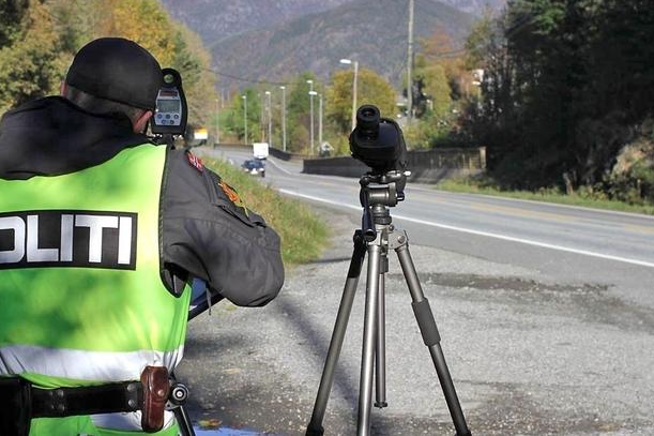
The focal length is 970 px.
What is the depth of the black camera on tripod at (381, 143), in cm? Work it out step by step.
Edge pixels: (376, 107), (376, 173)
Physical size ≈ 25.1 cm
Apparent size = 173 - 107 = 66 px
Depth = focal length × physical size / apparent size = 970 × 25.1 / 66 = 368.9 cm
